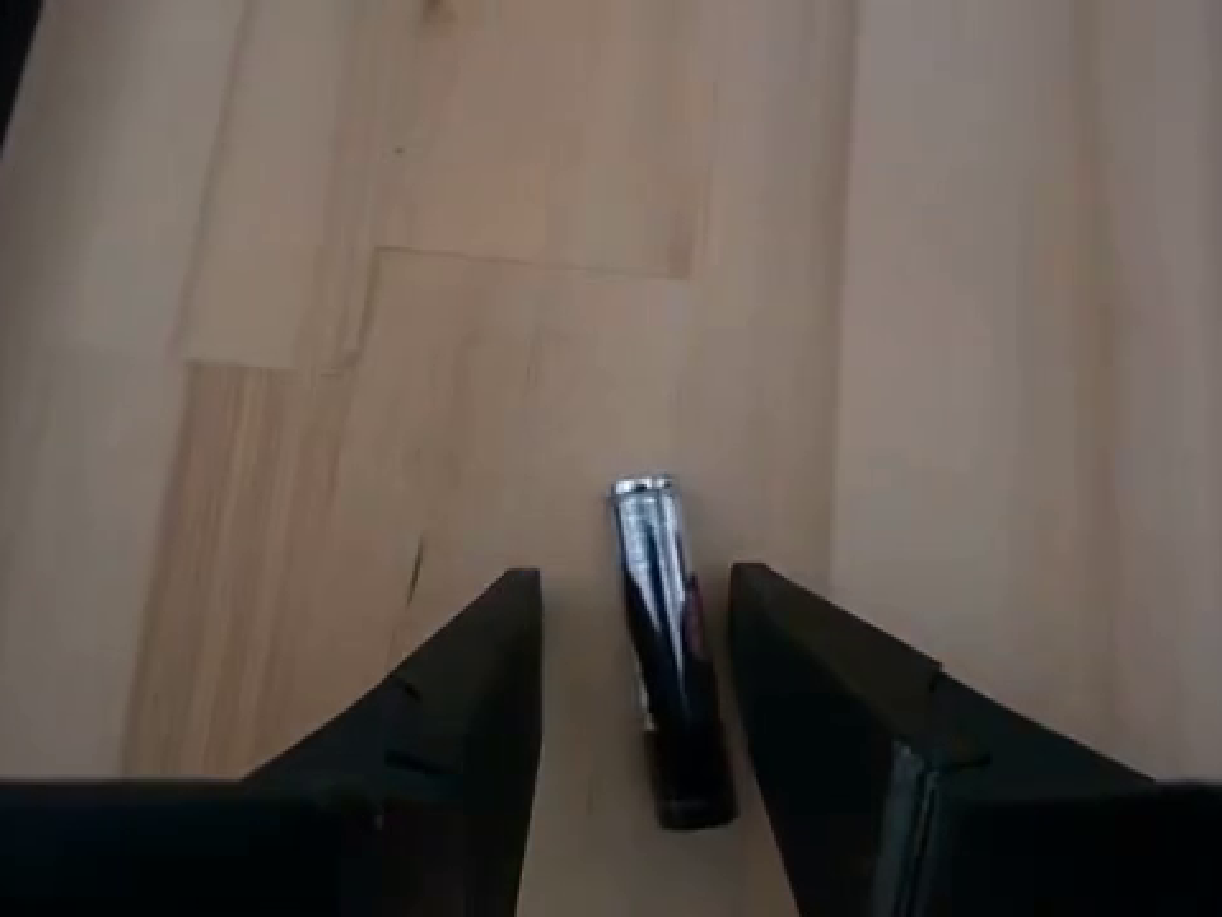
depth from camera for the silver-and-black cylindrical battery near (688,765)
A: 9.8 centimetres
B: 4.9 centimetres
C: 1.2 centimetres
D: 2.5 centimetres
A
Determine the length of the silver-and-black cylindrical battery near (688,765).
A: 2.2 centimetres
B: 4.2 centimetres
B
